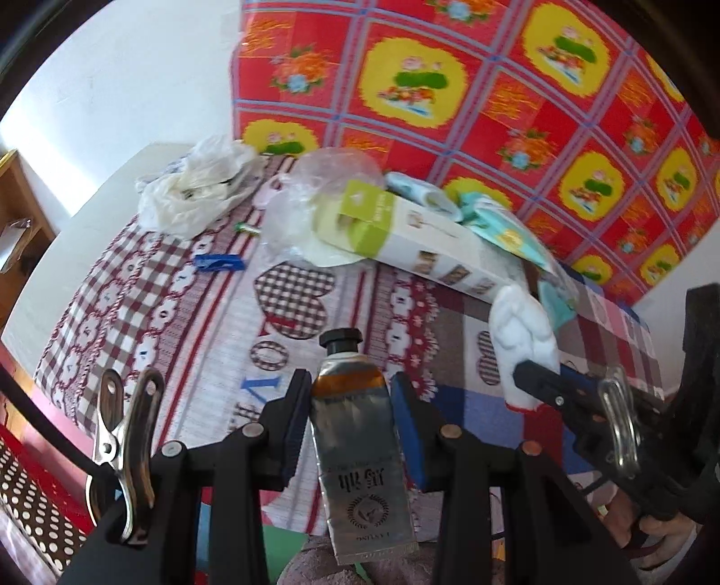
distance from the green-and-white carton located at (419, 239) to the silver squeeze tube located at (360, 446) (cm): 18.7
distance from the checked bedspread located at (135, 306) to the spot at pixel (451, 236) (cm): 30.5
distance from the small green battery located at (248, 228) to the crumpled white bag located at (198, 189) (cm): 7.7
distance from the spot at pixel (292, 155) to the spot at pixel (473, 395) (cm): 37.6
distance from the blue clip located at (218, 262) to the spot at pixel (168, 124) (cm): 31.8
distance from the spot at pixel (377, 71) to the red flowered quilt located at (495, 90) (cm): 13.8
